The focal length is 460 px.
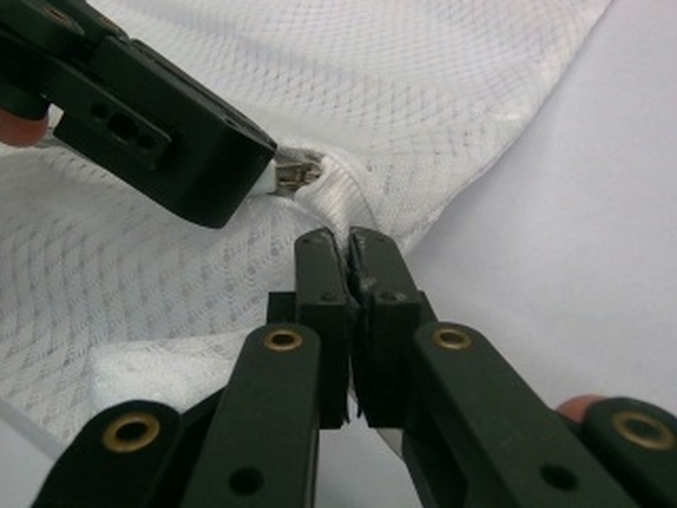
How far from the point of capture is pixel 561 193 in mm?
177

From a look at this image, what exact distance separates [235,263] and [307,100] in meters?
0.118

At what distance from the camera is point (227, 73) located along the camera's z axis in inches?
9.33

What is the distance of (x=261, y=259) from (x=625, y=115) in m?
0.173

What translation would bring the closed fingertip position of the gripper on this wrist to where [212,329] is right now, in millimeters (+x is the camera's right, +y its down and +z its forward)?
(-39, 15, 19)

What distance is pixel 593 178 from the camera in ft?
0.591

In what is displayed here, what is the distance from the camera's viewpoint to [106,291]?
143mm

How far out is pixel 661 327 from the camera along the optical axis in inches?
5.62

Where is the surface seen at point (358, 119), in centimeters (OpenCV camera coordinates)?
(0.9, -6.0, 20.7)

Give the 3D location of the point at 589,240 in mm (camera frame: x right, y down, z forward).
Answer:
(87, -5, 163)

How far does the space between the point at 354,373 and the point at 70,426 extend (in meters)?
0.083

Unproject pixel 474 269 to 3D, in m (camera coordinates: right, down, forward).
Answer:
(0.046, 0.005, 0.158)

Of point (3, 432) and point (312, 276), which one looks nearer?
point (312, 276)

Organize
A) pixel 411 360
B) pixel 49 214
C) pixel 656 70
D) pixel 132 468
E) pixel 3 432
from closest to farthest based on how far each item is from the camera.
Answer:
pixel 132 468
pixel 411 360
pixel 3 432
pixel 49 214
pixel 656 70

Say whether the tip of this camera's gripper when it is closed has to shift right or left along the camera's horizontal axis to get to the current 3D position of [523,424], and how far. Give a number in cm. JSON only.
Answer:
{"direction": "right", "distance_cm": 1.9}

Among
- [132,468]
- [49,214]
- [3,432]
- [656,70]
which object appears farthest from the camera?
[656,70]

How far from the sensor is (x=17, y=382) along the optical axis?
133 mm

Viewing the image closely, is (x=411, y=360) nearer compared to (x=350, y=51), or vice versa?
(x=411, y=360)

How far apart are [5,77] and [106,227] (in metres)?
0.077

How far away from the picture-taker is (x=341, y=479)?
0.124m

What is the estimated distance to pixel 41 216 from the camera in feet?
0.526

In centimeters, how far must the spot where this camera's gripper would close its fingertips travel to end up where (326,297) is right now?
3.3

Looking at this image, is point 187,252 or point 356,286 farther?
point 187,252

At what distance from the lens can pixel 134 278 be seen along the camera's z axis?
5.55 inches

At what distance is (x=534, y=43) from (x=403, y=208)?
13.9cm

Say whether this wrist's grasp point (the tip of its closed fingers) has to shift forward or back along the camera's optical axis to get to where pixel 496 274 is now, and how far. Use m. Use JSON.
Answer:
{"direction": "forward", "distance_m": 0.044}
